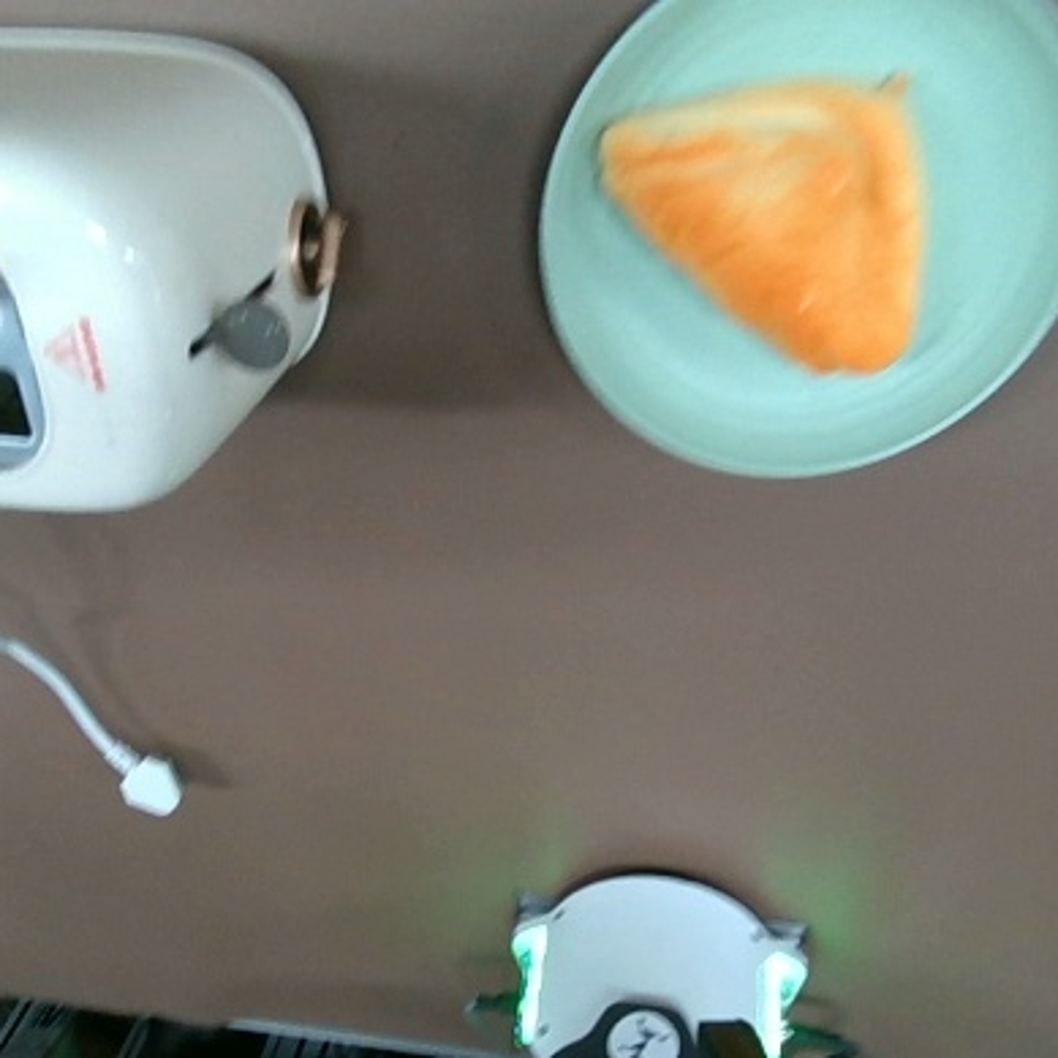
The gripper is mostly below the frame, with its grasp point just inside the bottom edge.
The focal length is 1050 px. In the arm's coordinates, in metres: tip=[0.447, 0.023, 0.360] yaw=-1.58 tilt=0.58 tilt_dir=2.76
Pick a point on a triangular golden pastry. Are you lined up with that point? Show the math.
Triangular golden pastry: at (781, 191)
Where the gripper would land: (639, 260)
Offset right in the picture: about 0.051 m
Offset up in the picture: about 0.038 m
Picture right, in the arm's axes = (cos(yaw), sin(yaw)) = (cos(-1.58), sin(-1.58)) = (-0.009, -1.000)
Picture up, in the arm's axes = (-sin(yaw), cos(yaw)) = (1.000, -0.009)
Move = offset right * picture right + offset up * picture up = 0.051 * (-0.009, -1.000) + 0.038 * (1.000, -0.009) = (0.038, -0.051) m
Goal = tip + move = (0.447, 0.023) + (0.038, -0.051) = (0.485, -0.028) m
Length of the move = sqrt(0.038^2 + (-0.051)^2) = 0.064 m
Lined up (within 0.02 m)? 0.064 >= 0.02, so no
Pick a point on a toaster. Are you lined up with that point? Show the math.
Toaster: at (129, 178)
Where the gripper would land: (639, 260)
Offset right in the picture: about -0.147 m
Offset up in the picture: about 0.059 m
Picture right, in the arm's axes = (cos(yaw), sin(yaw)) = (cos(-1.58), sin(-1.58)) = (-0.009, -1.000)
Picture up, in the arm's axes = (-sin(yaw), cos(yaw)) = (1.000, -0.009)
Move = offset right * picture right + offset up * picture up = -0.147 * (-0.009, -1.000) + 0.059 * (1.000, -0.009) = (0.060, 0.146) m
Goal = tip + move = (0.447, 0.023) + (0.060, 0.146) = (0.507, 0.169) m
Length of the move = sqrt(0.060^2 + 0.146^2) = 0.158 m
Lined up (within 0.02 m)? 0.158 >= 0.02, so no
